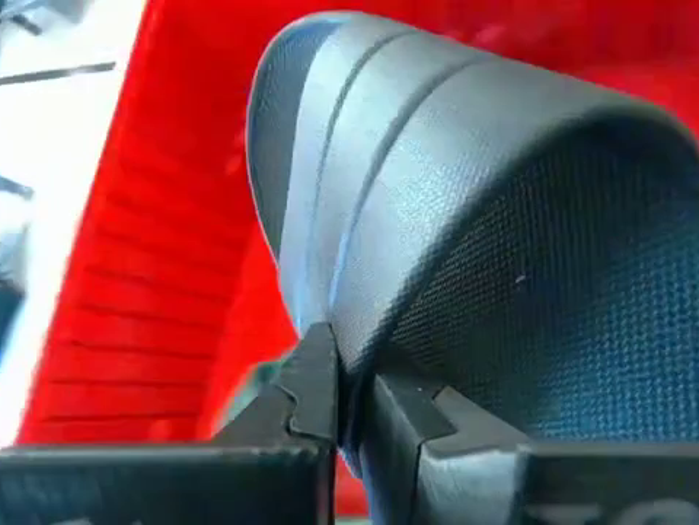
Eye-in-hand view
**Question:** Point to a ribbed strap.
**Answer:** (334, 131)

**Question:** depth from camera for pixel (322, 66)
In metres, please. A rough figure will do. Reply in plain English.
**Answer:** The distance from the camera to pixel (322, 66) is 0.13 m.

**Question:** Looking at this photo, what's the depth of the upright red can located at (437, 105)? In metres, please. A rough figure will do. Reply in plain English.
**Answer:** I can't answer that: there isn't an upright red can in the photo.

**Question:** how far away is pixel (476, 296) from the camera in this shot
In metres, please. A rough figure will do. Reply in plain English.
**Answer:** From the lens, pixel (476, 296) is about 0.13 m away.

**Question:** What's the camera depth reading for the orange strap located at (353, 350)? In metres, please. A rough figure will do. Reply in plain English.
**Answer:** This photo doesn't show any orange strap.

